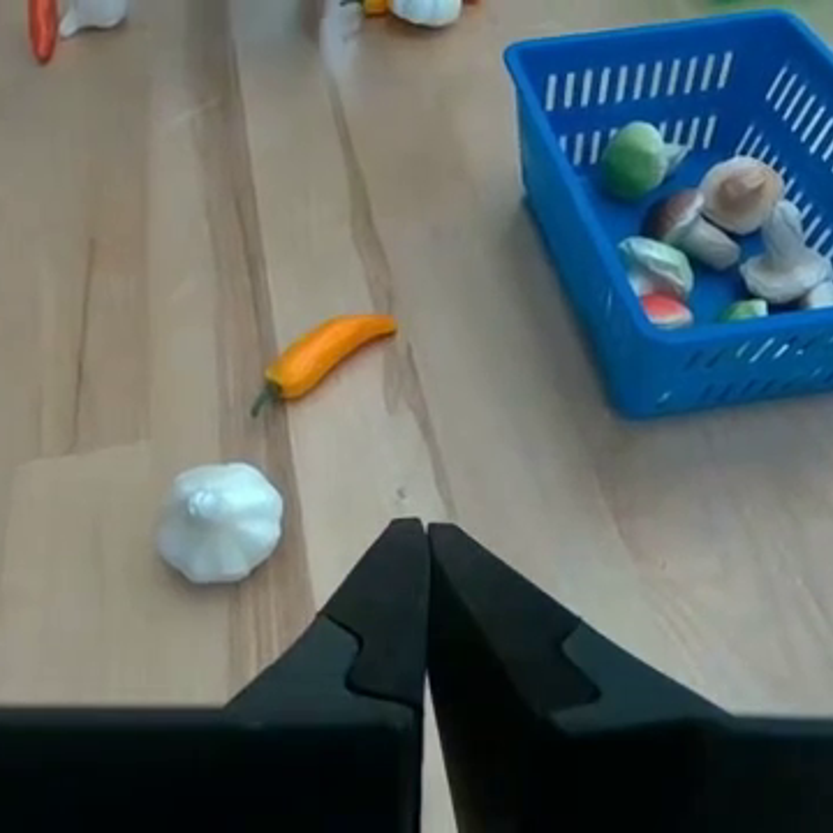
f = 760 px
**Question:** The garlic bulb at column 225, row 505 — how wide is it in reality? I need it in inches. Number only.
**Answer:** 1.3

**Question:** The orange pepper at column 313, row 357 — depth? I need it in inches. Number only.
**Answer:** 10.1

